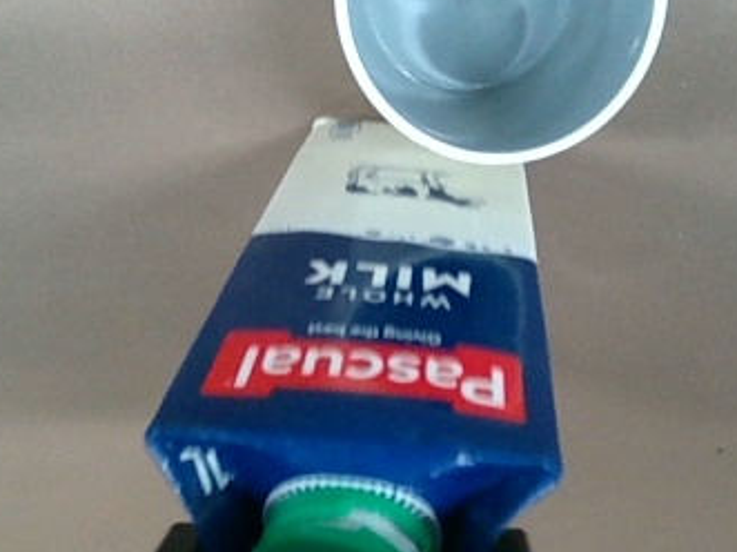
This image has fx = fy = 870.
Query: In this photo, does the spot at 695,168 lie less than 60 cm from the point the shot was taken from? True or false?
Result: True.
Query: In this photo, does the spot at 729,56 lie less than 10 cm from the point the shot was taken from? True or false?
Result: False.
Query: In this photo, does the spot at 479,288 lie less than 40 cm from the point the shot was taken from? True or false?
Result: True.
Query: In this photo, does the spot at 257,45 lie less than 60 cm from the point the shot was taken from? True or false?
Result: True.
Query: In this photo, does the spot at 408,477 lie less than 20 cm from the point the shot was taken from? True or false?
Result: True.
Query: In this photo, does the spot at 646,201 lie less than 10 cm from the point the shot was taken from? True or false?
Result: False.
